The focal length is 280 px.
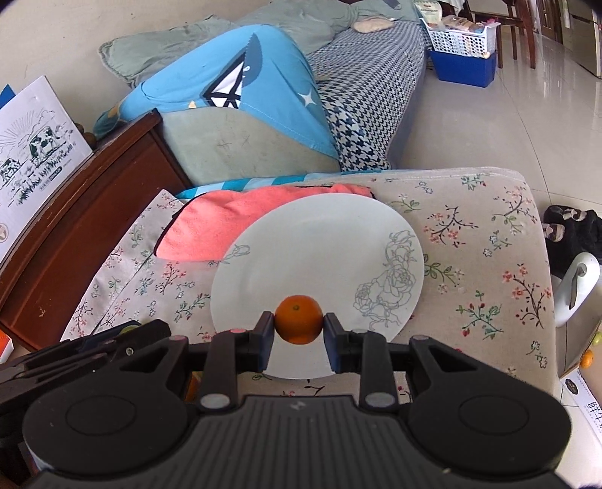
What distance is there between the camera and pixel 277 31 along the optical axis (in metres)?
0.279

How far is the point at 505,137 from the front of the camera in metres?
0.798

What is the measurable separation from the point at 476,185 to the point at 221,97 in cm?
36.4

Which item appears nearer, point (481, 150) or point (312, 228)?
point (312, 228)

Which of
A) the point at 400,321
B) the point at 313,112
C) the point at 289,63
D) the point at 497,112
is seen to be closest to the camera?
the point at 400,321

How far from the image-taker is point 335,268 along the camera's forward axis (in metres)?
0.263

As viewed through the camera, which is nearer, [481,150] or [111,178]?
[111,178]

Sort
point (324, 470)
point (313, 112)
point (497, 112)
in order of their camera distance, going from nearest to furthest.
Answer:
point (324, 470), point (313, 112), point (497, 112)

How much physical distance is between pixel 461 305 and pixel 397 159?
2.085 feet

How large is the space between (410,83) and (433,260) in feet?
3.145

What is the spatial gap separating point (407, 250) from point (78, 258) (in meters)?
0.472

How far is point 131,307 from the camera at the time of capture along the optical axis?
0.341 m

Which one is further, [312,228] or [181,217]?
[181,217]

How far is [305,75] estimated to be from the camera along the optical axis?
321 millimetres

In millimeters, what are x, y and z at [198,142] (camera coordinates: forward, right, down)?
(457, -178, -200)

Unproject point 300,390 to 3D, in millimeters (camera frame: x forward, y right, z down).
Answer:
(198, 3, 106)

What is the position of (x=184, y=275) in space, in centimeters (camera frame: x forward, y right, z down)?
(34.5, -14.6, 2.9)

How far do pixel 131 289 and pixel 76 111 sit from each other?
0.634m

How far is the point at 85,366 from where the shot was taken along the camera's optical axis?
3.64 inches

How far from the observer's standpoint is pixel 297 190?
350 mm

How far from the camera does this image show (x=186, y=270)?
35.0 centimetres

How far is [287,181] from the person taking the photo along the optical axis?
0.416 meters

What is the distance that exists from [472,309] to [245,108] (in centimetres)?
36.9
